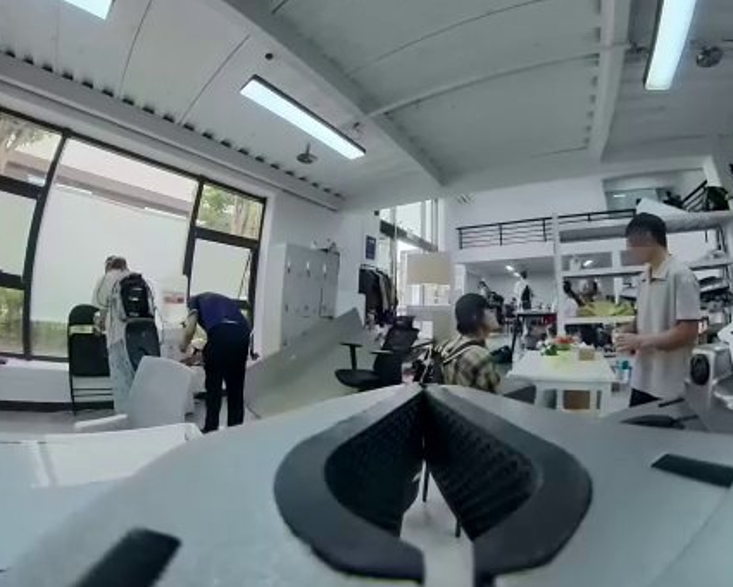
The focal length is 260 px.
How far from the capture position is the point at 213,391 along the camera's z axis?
190.5 centimetres

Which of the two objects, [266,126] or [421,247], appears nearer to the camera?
[266,126]

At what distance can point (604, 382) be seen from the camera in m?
1.003

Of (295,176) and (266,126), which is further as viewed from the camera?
(295,176)

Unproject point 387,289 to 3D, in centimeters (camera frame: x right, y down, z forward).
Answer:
(37.1, -7.5, 479.3)

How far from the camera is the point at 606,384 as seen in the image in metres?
0.997

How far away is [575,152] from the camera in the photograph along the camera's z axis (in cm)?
207.9

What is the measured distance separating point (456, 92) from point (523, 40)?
0.694 meters

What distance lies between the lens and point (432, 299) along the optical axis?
5026 millimetres

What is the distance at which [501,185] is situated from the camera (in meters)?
2.708

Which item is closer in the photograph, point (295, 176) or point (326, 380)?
point (326, 380)

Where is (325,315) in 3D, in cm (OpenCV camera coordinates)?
(-57.0, 29.8, 366.0)

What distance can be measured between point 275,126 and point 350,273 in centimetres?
230.6

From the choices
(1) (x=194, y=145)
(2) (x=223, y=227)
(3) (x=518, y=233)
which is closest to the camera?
(1) (x=194, y=145)

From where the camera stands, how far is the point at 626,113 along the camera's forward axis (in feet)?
4.201

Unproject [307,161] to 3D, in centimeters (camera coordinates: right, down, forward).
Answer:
(-60.1, -124.3, 233.5)

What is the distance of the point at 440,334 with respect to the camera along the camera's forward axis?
4.788 m

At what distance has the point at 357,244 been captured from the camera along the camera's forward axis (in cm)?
487.1

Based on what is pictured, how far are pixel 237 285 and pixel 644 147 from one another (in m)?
5.252

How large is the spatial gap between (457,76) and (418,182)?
6.189 ft

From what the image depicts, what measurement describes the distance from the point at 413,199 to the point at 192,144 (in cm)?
284.4

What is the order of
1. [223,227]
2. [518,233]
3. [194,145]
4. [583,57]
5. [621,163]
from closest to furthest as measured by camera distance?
[583,57], [621,163], [194,145], [223,227], [518,233]

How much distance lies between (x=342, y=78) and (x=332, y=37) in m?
0.339
